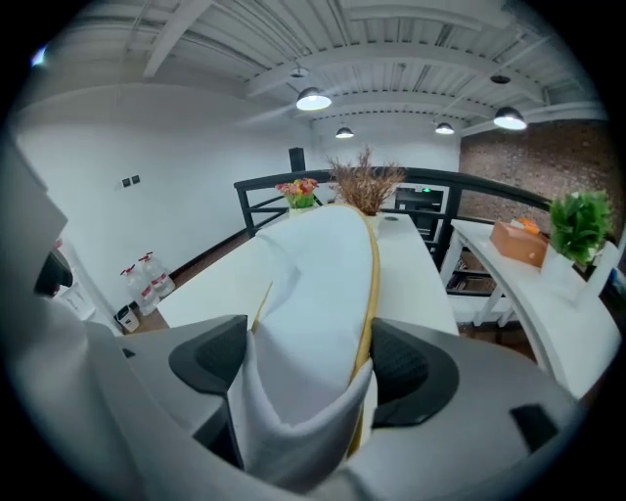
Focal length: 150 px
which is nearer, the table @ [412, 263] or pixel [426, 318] pixel [426, 318]
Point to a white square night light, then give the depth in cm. no white square night light in view
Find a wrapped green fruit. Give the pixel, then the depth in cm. not in frame
